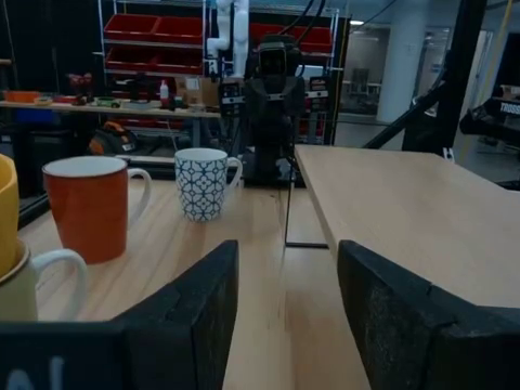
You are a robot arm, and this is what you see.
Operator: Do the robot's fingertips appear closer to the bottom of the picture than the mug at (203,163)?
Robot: Yes.
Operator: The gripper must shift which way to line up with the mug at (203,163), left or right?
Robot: The mug at (203,163)? left.
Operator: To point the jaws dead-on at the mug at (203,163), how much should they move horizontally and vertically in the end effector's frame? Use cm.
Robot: The gripper should go 10.3 centimeters left and 7.7 centimeters down.
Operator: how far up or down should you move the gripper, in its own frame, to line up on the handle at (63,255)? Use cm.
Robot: It's 8.3 centimeters down.
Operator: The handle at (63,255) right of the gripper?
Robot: No.
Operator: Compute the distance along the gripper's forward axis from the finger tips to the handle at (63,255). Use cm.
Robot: 15.1 centimeters ahead.
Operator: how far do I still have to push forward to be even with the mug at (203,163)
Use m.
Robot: I'd say 0.427 meters.
